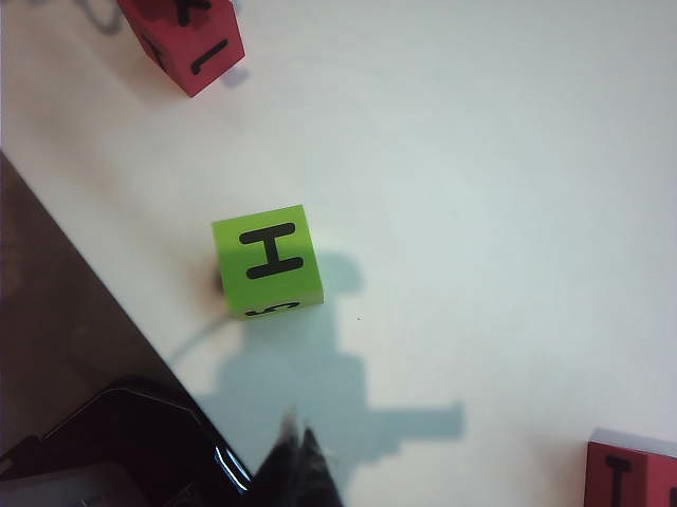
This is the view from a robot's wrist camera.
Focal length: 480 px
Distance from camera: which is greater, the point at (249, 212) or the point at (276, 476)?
the point at (249, 212)
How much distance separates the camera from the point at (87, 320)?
100.3 centimetres
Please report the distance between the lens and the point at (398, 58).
34.9 centimetres
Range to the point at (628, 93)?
35.0 centimetres
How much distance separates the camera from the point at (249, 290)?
25.3 centimetres
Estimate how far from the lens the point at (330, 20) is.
35.4 centimetres
